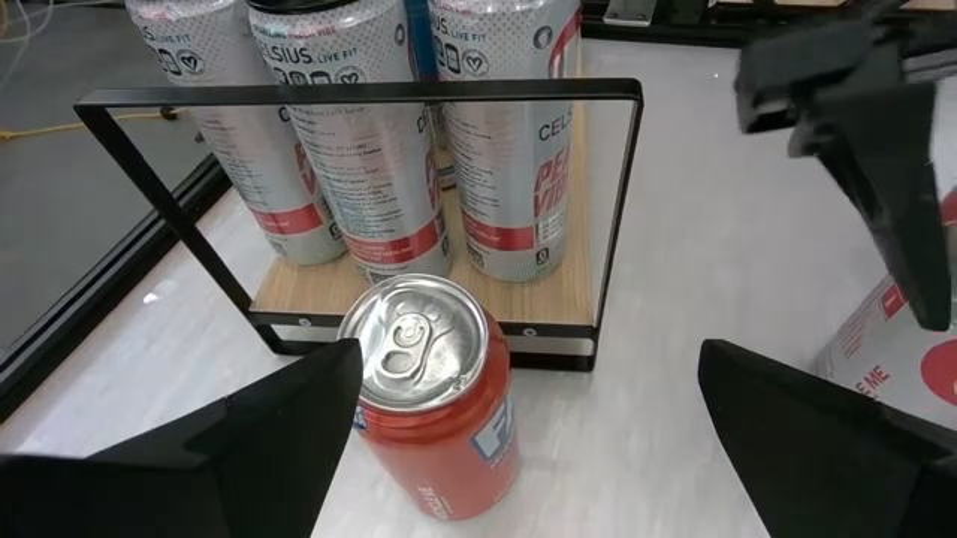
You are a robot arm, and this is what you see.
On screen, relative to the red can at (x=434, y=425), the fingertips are higher.
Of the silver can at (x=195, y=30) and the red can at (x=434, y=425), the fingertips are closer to the red can.
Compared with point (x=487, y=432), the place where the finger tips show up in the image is higher.
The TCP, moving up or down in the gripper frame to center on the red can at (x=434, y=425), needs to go 0.042 m down.
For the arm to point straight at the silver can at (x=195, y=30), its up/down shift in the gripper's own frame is 0.081 m up.
